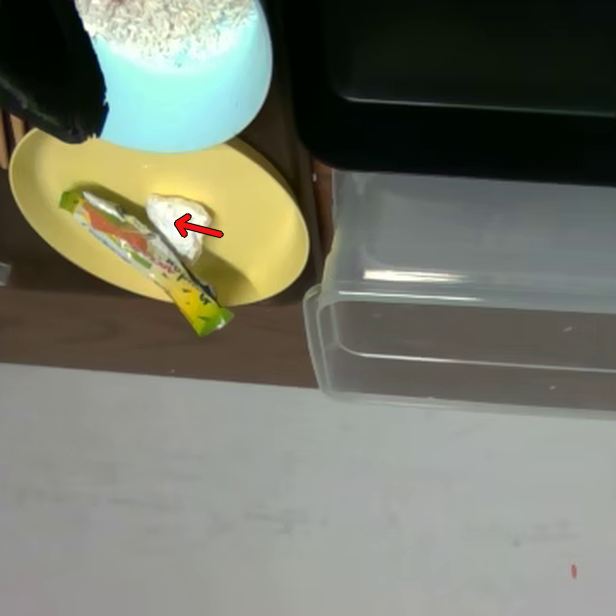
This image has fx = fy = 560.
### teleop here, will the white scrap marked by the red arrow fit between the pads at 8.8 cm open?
Yes.

